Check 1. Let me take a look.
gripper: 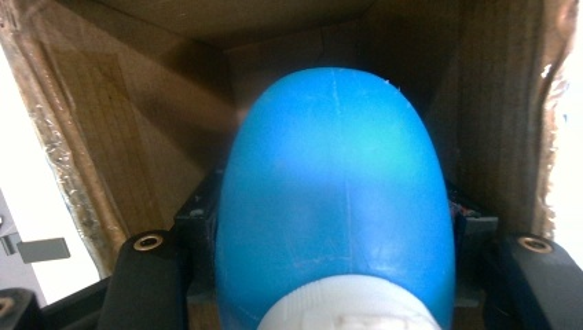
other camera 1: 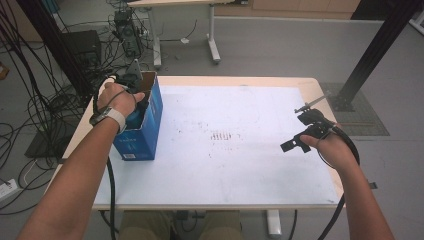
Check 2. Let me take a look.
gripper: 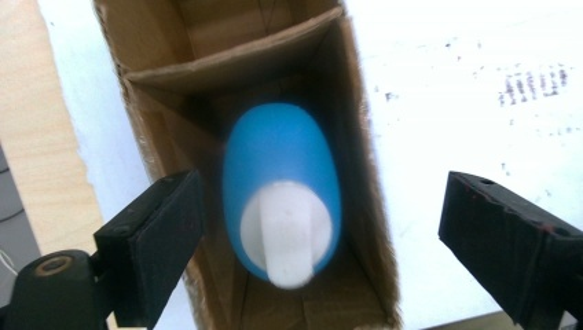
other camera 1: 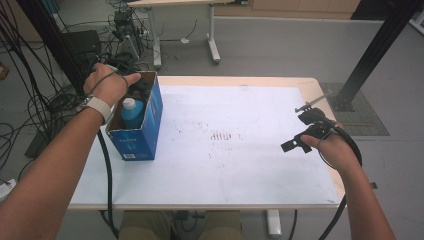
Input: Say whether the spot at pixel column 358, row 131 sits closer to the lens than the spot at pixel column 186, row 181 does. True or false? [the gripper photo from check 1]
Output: True
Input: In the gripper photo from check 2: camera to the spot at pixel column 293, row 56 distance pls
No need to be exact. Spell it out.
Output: Eight inches
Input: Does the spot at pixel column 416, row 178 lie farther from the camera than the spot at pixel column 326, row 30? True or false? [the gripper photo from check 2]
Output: True
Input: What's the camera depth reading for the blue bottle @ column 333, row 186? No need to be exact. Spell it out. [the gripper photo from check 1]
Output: Three inches
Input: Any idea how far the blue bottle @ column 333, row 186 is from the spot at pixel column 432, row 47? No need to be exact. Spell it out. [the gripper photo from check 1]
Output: Three inches
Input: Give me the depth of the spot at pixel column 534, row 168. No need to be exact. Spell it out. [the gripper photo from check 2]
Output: Thirteen inches
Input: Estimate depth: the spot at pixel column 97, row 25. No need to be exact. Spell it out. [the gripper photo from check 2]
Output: Eleven inches
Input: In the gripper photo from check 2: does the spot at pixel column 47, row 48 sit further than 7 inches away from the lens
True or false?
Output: True
